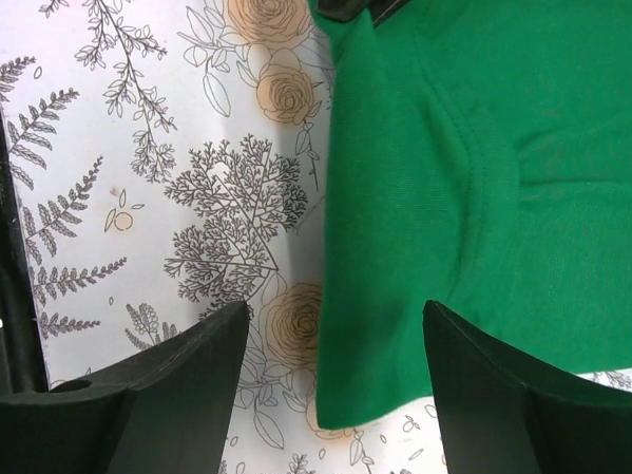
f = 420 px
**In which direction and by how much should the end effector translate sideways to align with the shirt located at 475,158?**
The left/right gap between the gripper fingers and the shirt located at 475,158 measures 0.062 m to the right.

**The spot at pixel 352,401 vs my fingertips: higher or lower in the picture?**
In the picture, the spot at pixel 352,401 appears lower than the fingertips.

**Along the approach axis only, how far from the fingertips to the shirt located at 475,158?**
The axial distance from the jaws to the shirt located at 475,158 is 0.071 m.

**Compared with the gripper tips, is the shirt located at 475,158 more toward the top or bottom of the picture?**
The shirt located at 475,158 is closer to the top edge than the gripper tips.

